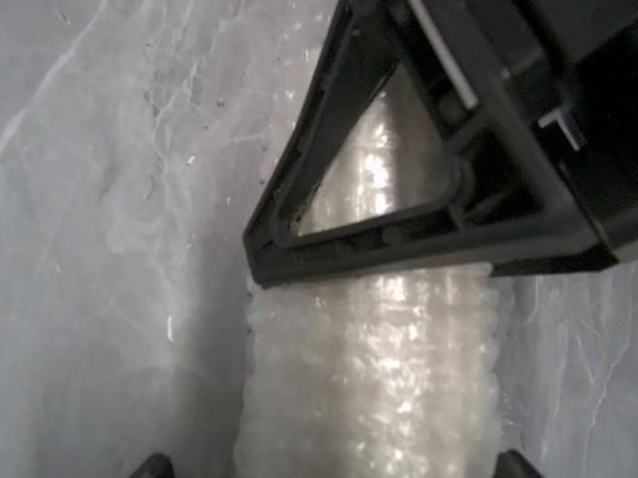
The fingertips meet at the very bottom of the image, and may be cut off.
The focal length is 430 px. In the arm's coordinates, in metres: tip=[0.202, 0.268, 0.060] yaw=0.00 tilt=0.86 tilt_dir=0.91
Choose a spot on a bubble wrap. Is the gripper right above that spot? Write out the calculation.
Bubble wrap: at (374, 361)
Where the gripper would land: (308, 468)
Error right in the picture ≈ 0.010 m
Error up in the picture ≈ 0.023 m
Picture right, in the arm's axes = (cos(yaw), sin(yaw)) = (cos(0.00), sin(0.00)) = (1.000, 0.000)
Picture up, in the arm's axes = (-sin(yaw), cos(yaw)) = (0.000, 1.000)
Move = error right × picture right + error up × picture up = 0.010 × (1.000, 0.000) + 0.023 × (0.000, 1.000) = (0.010, 0.023) m
Target = tip + move = (0.202, 0.268) + (0.010, 0.023) = (0.212, 0.291) m
Distance to move = √(0.010² + 0.023²) = 0.025 m
Lined up (within 0.02 m)? 0.025 ≥ 0.02, so no
